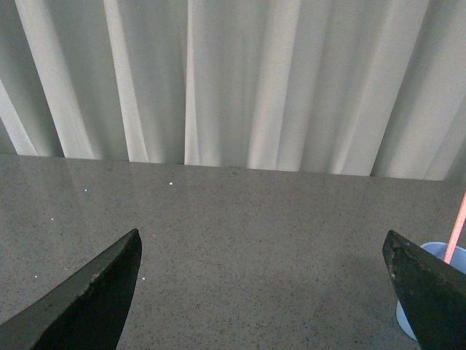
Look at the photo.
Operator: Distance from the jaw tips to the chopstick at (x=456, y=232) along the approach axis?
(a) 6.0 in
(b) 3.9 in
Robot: a
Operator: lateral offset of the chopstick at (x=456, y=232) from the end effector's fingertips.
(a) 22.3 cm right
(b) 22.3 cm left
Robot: a
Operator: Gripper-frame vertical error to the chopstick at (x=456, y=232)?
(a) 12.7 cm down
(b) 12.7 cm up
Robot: a
